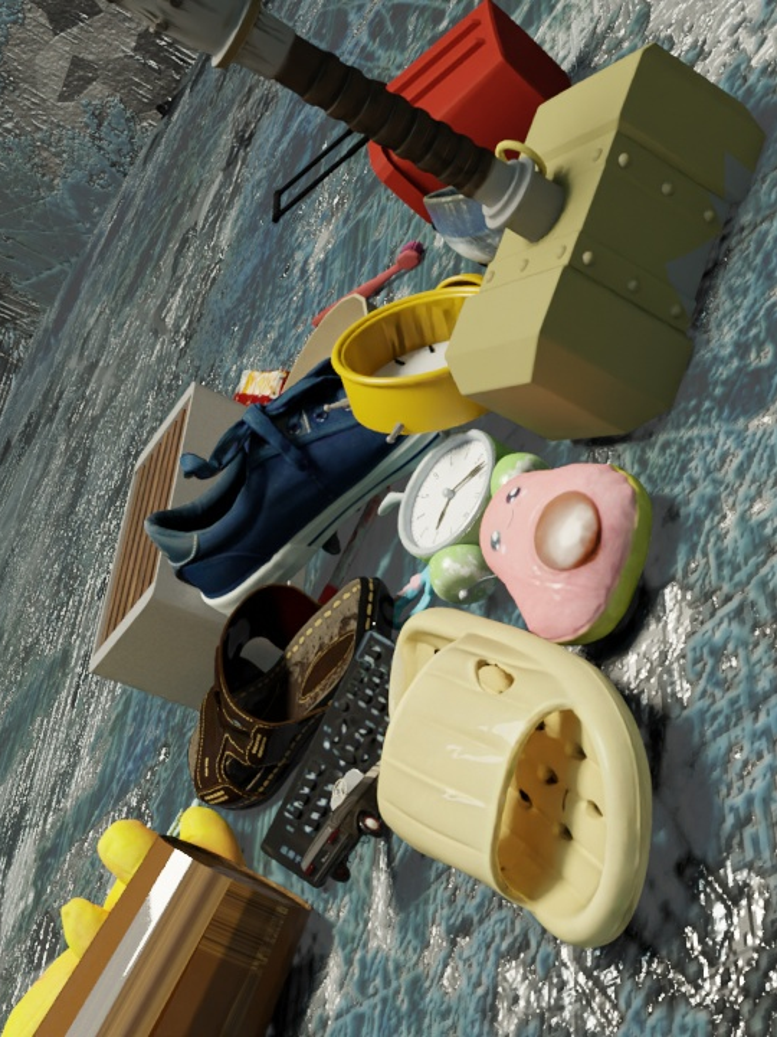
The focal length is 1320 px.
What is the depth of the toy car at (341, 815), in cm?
70.8
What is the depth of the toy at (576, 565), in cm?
64.5
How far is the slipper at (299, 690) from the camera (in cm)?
87.5
